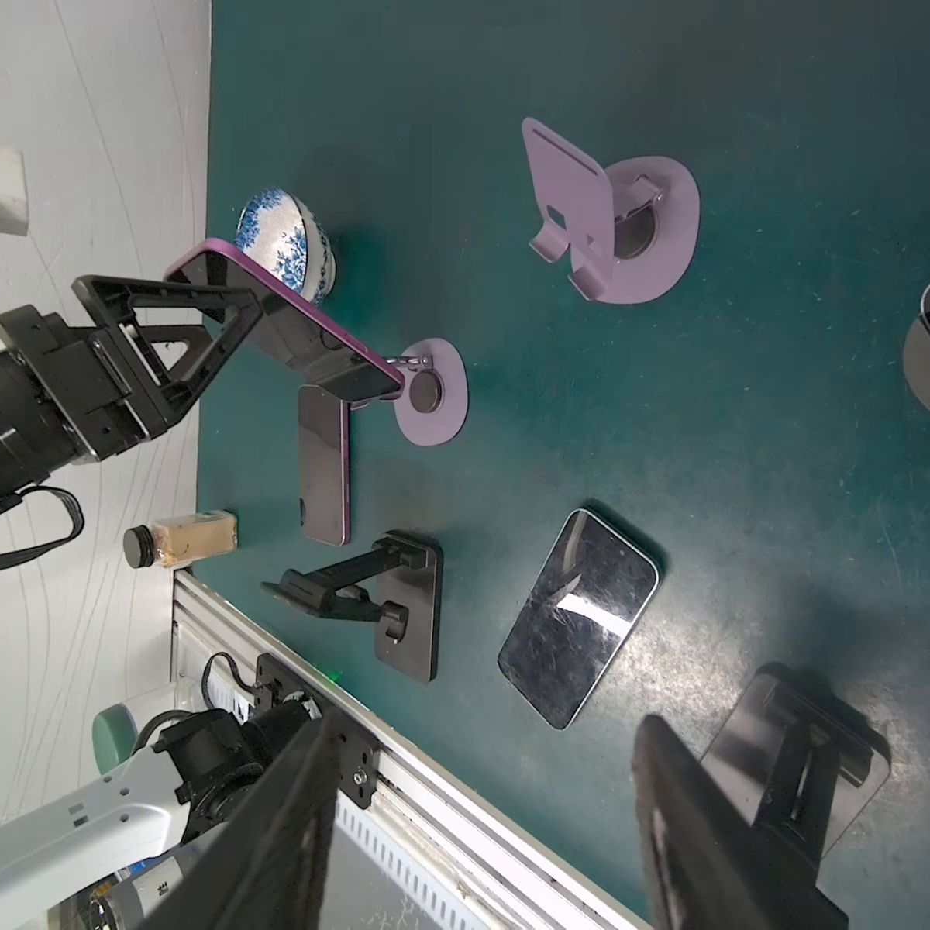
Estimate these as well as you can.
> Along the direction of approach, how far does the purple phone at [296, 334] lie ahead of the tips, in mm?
262 mm
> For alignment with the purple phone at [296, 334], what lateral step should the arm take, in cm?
left by 11.7 cm
